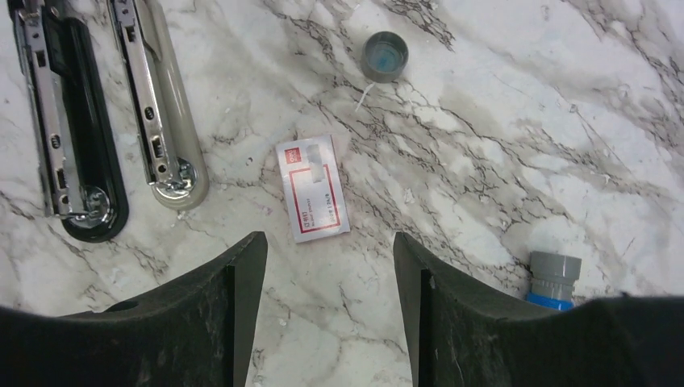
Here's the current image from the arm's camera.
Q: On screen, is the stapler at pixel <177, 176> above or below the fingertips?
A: above
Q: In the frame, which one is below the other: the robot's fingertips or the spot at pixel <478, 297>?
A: the spot at pixel <478, 297>
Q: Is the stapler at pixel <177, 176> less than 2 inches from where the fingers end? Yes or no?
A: no
